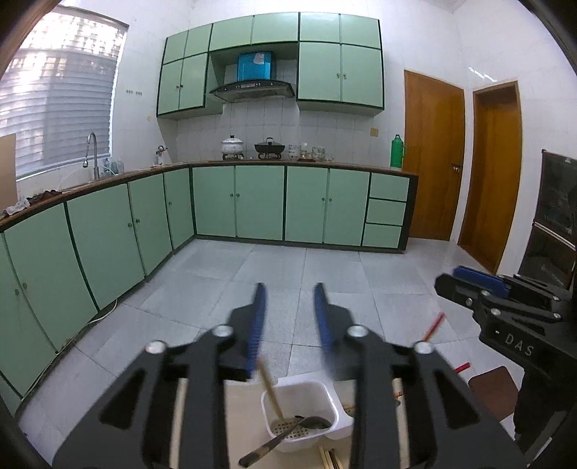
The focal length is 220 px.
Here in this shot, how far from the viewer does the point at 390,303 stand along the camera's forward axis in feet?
4.252

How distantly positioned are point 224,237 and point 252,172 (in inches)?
28.56

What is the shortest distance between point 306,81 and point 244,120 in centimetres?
89.6

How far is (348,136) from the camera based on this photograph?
7.068 feet

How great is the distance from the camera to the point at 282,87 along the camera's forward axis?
5.501 feet

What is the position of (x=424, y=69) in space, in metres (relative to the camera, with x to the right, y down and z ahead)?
(1.599, -1.988, 1.681)

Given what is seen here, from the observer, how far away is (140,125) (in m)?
1.648

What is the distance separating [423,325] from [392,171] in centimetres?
127.9

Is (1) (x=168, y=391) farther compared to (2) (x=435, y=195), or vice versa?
(2) (x=435, y=195)

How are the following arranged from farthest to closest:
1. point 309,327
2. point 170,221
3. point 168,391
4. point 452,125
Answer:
point 452,125 > point 170,221 > point 309,327 > point 168,391

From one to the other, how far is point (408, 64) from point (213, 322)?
310.8cm

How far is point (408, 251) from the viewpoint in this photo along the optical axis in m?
2.031

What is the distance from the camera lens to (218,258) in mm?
1820

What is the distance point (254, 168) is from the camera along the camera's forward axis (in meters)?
1.869

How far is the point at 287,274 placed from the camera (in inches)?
63.86

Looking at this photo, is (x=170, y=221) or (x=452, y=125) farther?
(x=452, y=125)

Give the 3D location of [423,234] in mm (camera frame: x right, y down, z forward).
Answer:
(1672, -29, 2432)

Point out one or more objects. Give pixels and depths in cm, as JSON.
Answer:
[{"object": "white plastic slotted basket", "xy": [307, 398], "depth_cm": 19.9}]
